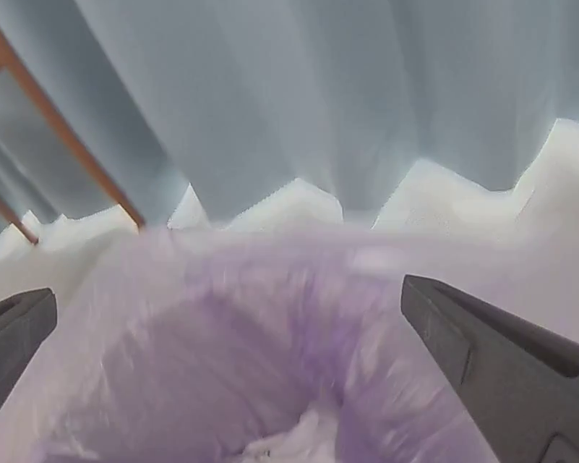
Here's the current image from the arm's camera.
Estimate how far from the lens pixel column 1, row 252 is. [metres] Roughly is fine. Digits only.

0.75

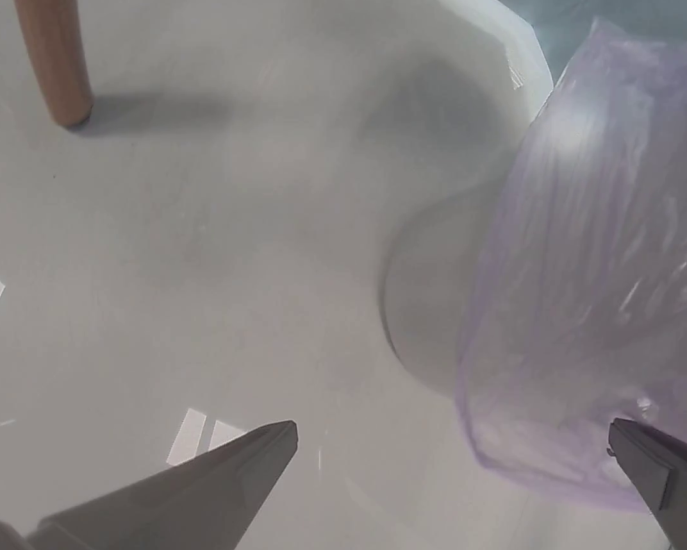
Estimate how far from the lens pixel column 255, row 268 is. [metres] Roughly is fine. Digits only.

0.22

